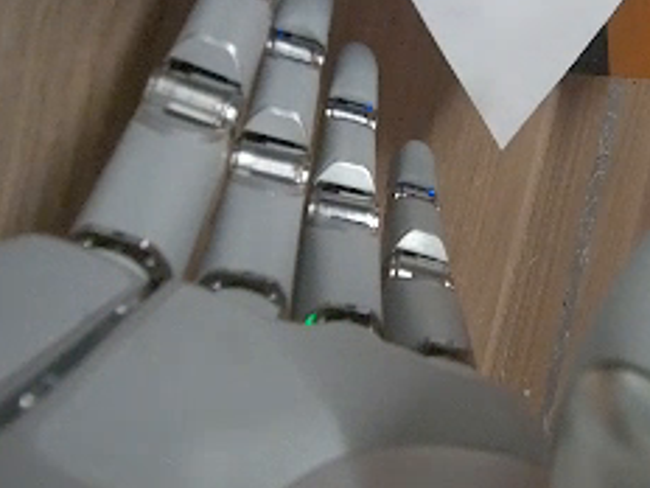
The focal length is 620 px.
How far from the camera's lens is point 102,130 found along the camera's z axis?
0.588 feet

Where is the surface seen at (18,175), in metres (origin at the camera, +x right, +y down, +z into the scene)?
(-0.074, -0.017, 0.170)

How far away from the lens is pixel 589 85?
351mm

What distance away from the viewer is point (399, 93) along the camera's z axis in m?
0.25

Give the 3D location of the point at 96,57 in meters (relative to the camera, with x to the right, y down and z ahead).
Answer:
(-0.058, -0.046, 0.173)

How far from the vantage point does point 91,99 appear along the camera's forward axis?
0.575 ft

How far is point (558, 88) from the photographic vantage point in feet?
1.08

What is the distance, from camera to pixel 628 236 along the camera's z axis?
43.8 cm

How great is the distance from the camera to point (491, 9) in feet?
0.58

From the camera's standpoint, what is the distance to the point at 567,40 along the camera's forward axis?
0.21 m

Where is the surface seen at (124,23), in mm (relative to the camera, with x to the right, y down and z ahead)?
(-52, -55, 176)

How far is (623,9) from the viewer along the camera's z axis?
276 millimetres

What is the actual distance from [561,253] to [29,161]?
298 millimetres
